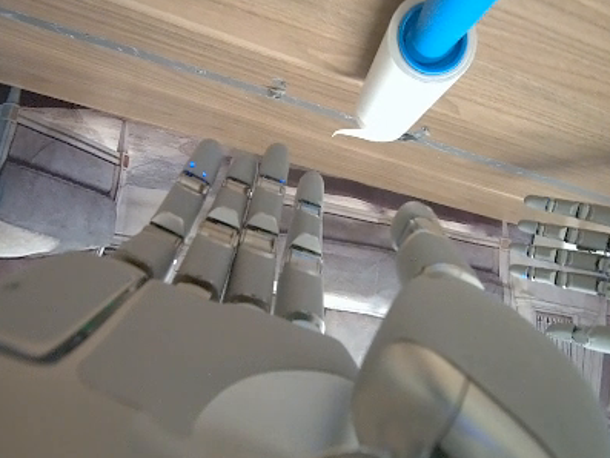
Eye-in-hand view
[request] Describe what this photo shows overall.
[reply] A grey robotic hand with jointed fingers reaches toward the edge of a light wooden surface. A white roll with a blue handle or core rests on the wood, and part of a second robotic hand is visible at the right. Greyish, blurry items can be seen below the wooden edge.
[request] If you measured straight from pixel (54, 179) to the roll at pixel (412, 79) with a ruler, what would you get (centimeters)?
[reply] Straight line: 57.8 cm.
[request] Order pixel (77, 223) and pixel (63, 79) by distance to the camera: which is closest?
[reply] The nearer one is pixel (63, 79).
[request] In this picture, how far from the camera is pixel (120, 92) (centimeters)?
[reply] About 44.7 cm from the camera.
[request] What distance separates the roll at pixel (412, 79) from the camera (centimeters)?
[reply] Maybe 19.4 cm.
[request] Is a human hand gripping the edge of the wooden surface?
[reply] No, only robotic hands are visible.
